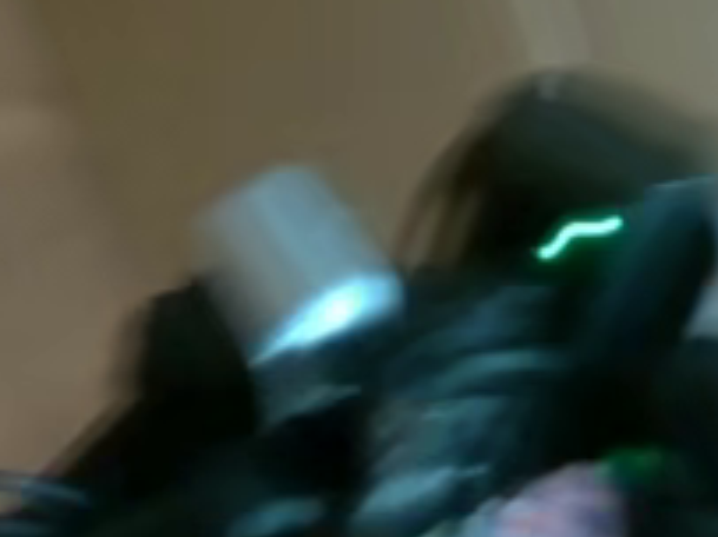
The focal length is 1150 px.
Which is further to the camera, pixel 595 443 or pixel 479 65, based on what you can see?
pixel 479 65

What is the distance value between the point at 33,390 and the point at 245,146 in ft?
0.98

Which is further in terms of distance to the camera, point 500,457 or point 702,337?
point 702,337

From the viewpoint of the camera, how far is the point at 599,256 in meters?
0.30

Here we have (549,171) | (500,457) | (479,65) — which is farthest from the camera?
(479,65)

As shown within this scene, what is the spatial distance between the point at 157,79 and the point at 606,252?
30.99 inches

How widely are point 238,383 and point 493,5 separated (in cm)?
73.9

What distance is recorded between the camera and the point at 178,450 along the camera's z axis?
0.891 ft

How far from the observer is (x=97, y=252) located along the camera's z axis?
3.401 feet

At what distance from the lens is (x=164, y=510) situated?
0.862 ft

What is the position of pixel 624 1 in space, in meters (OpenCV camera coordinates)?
(0.205, -0.211, 0.939)

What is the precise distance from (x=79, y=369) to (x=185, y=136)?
0.24 m

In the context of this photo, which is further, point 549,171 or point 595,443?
point 595,443

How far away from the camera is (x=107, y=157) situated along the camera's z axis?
106.2 cm

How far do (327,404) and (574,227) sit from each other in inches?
3.15

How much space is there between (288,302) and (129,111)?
847 mm

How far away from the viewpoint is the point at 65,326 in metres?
0.95

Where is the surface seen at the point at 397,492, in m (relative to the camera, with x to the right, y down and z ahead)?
(0.008, 0.055, 0.286)

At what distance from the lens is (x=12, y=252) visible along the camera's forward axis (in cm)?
90.1

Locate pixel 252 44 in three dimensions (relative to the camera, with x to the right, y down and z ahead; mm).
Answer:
(-95, -198, 1006)

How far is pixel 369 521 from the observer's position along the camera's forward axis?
0.911 ft

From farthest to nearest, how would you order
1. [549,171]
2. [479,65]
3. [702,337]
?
1. [479,65]
2. [702,337]
3. [549,171]

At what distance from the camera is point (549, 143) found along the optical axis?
298mm
